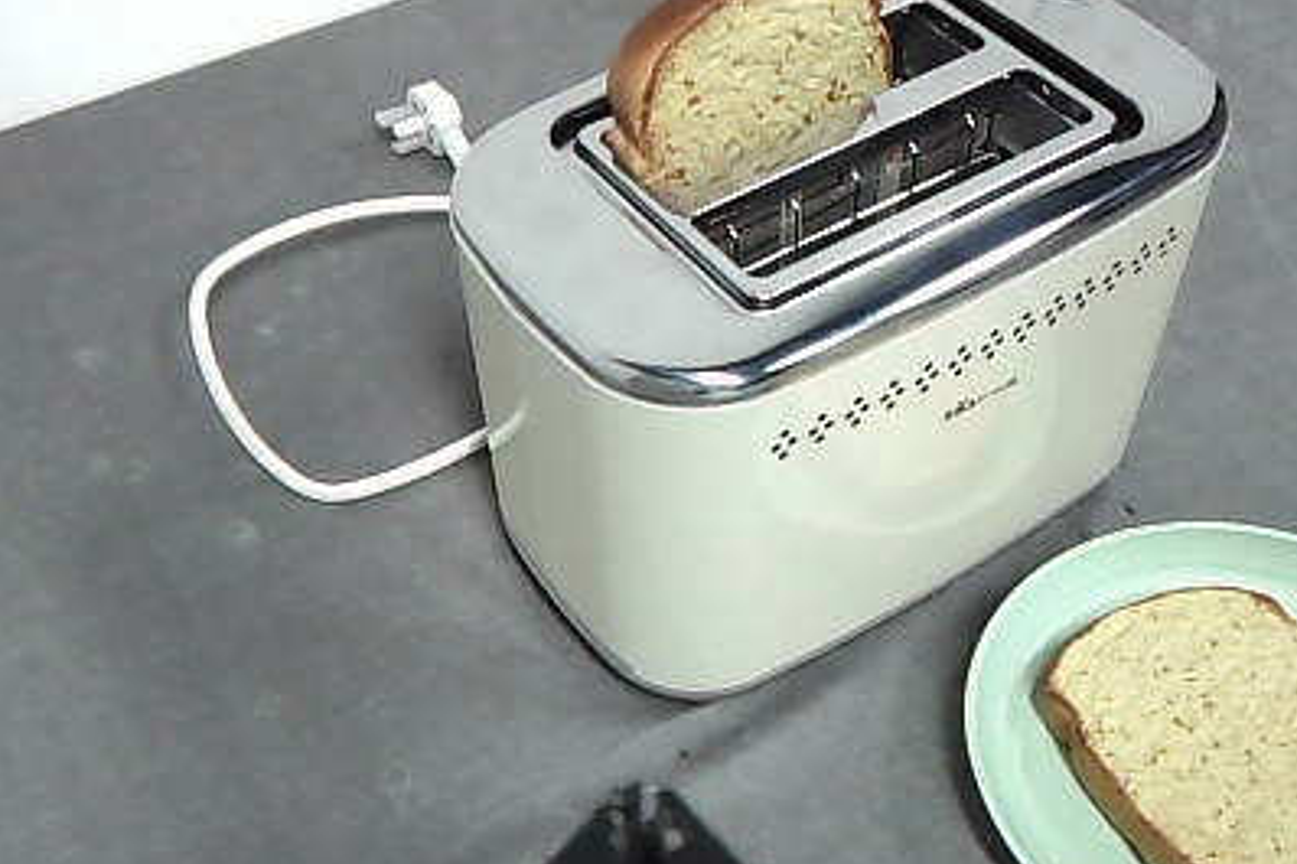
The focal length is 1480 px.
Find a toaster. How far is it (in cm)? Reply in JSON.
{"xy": [832, 392], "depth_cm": 43.7}
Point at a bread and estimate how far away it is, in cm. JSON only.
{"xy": [1279, 780], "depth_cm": 50.2}
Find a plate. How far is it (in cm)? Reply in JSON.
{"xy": [1028, 731], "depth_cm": 53.4}
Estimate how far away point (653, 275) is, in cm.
44.2
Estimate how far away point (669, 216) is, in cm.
45.8
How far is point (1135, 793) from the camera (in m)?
0.499
